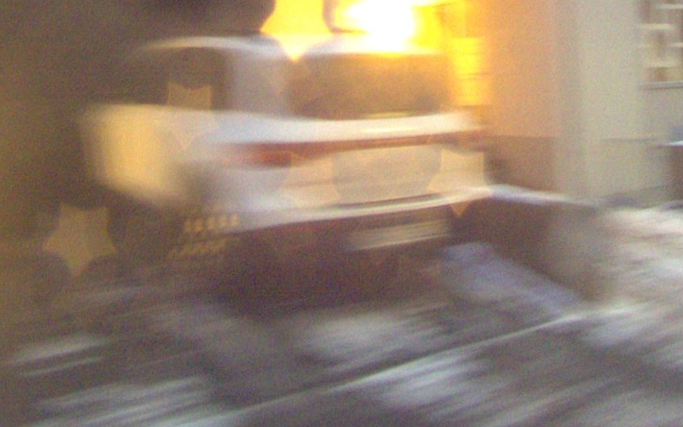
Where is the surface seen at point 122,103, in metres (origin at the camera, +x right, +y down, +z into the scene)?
(-1.89, -0.92, 7.36)

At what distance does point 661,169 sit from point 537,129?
176 centimetres

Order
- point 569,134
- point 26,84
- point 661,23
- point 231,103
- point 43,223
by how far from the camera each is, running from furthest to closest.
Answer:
point 661,23 → point 569,134 → point 26,84 → point 43,223 → point 231,103

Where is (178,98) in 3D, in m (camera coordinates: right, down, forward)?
(-1.18, -0.80, 6.20)

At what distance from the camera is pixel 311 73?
200 inches

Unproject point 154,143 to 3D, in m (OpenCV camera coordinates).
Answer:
(-1.43, -0.51, 6.57)

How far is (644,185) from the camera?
1096 cm

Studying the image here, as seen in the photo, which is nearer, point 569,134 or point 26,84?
point 26,84

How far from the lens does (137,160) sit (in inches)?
272

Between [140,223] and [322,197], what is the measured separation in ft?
9.05

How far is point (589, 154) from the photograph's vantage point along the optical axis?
10.4 meters

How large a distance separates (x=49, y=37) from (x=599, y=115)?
6537mm

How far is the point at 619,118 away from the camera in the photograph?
35.0 feet

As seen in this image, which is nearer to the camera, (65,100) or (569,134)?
(65,100)

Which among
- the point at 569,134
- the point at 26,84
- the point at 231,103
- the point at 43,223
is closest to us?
the point at 231,103

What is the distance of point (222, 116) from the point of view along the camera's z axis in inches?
219

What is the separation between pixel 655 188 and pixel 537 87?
2022 mm

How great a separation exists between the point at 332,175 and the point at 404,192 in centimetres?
55

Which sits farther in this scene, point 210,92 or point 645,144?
point 645,144

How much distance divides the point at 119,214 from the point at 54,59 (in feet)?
7.76

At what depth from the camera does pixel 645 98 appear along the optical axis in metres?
10.9

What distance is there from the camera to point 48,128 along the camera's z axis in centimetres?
938

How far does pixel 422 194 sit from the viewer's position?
17.6ft
